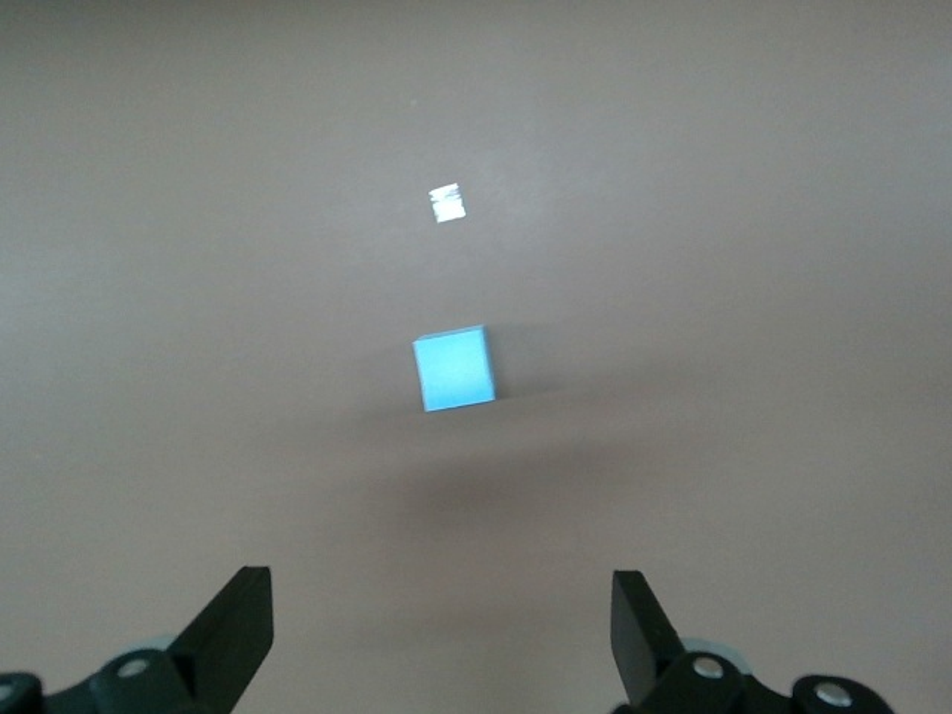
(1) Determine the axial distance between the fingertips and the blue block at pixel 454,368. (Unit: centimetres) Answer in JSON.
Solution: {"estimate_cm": 33.9}
